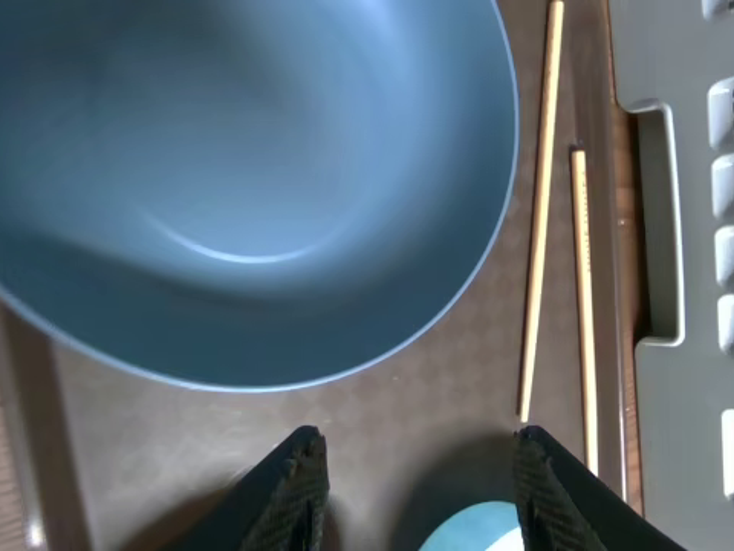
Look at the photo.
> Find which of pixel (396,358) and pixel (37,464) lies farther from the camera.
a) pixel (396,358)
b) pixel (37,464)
a)
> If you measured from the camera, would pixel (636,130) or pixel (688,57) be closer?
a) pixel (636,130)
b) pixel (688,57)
b)
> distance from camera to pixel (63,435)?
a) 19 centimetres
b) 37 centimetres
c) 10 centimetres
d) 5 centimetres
a)
